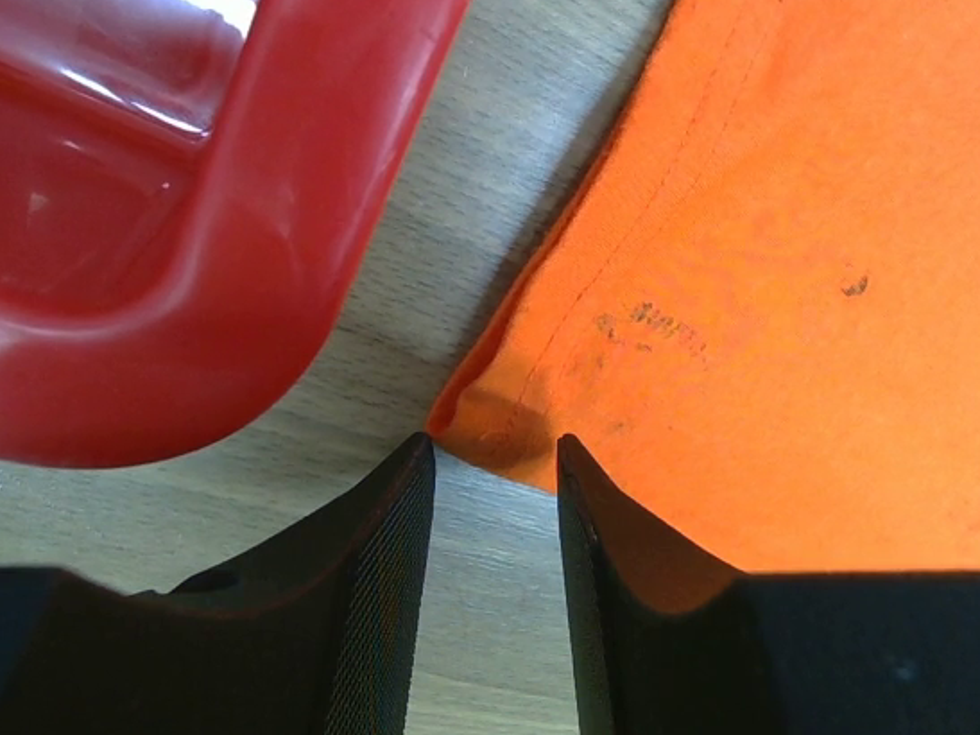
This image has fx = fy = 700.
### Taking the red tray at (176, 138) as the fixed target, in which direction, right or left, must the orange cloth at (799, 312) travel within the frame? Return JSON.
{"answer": "left"}

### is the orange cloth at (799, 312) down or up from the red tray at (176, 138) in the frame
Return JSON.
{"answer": "down"}

